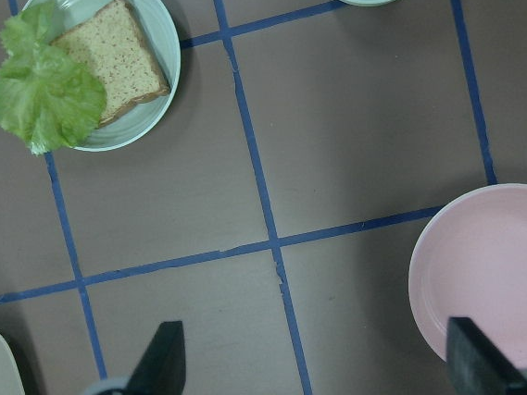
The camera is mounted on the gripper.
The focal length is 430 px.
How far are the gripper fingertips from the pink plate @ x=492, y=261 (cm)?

Roughly 36.4 centimeters

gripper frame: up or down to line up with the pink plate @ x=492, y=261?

Down

